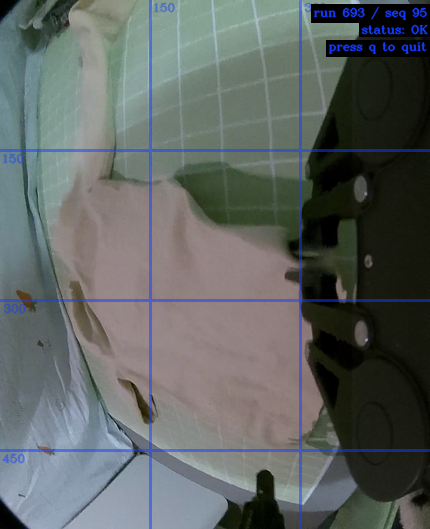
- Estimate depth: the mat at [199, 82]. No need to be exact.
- 19 centimetres
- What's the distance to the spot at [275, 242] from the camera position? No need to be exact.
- 14 centimetres
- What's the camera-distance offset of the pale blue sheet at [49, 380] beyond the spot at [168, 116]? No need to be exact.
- 20 centimetres
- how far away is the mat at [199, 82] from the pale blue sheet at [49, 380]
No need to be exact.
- 65 centimetres
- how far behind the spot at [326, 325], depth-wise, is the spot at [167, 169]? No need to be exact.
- 16 centimetres
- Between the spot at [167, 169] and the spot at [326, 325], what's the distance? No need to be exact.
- 22 centimetres
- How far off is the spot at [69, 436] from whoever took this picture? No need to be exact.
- 44 centimetres
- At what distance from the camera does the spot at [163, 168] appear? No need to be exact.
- 24 centimetres
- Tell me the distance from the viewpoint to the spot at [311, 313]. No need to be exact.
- 8 centimetres
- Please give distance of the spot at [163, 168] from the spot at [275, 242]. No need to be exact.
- 16 centimetres
